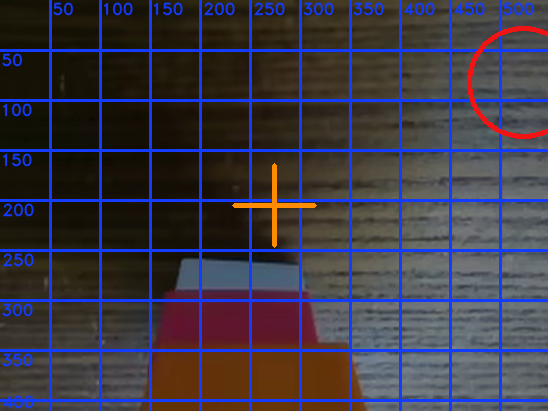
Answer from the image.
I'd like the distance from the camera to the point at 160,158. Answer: 0.147 m
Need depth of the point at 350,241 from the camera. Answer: 0.154 m
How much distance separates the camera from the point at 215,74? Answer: 0.144 m
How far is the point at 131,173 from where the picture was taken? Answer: 0.148 m
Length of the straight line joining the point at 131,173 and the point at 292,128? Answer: 0.034 m
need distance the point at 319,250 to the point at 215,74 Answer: 0.043 m
